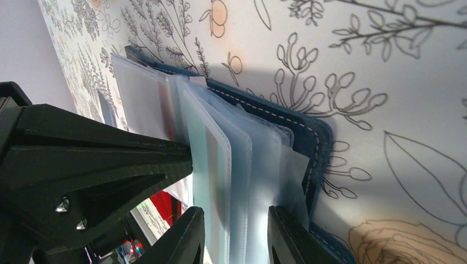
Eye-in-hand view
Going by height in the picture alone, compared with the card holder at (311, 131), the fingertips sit lower.
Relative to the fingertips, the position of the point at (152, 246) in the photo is lower.
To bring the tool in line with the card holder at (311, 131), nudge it right.
